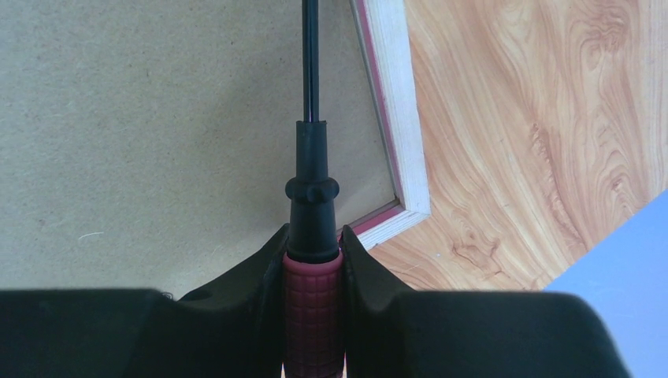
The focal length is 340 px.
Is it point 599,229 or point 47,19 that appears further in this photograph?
point 599,229

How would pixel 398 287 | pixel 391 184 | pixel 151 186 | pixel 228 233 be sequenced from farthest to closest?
pixel 391 184 > pixel 228 233 > pixel 151 186 > pixel 398 287

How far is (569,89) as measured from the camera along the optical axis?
19.5 centimetres

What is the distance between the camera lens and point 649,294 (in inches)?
13.53

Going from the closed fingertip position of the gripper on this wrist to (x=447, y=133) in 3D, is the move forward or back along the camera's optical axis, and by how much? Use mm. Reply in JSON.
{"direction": "forward", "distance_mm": 29}

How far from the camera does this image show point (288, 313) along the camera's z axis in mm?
104

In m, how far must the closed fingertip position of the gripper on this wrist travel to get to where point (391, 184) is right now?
0.045

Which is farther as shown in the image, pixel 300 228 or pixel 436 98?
pixel 436 98

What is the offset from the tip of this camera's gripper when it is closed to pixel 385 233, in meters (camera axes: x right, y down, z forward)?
(0.033, 0.004, 0.022)

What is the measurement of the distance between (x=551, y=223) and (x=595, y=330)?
11.54 inches

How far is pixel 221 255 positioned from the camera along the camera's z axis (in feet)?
0.498

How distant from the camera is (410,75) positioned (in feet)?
0.421

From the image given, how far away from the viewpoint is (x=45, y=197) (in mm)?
110

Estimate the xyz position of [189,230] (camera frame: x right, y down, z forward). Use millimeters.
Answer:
(-58, 18, 137)

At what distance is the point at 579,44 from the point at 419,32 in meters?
0.104

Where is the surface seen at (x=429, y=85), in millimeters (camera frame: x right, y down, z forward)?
(46, -47, 157)

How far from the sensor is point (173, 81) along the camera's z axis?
4.16 inches

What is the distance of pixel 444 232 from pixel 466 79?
0.106m

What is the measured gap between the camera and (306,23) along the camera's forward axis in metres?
0.093

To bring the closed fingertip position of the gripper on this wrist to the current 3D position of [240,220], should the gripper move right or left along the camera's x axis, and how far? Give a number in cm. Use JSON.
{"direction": "left", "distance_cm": 3.3}

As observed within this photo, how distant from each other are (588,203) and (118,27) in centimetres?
34.3

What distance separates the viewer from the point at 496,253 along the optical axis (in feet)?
0.892

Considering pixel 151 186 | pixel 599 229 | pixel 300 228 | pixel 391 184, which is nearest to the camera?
pixel 300 228

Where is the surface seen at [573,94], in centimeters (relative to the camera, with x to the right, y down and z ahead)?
(14.5, -5.5, 20.0)

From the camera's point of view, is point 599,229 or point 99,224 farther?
point 599,229

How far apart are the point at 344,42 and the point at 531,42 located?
0.106 meters

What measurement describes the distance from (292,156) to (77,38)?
76 millimetres
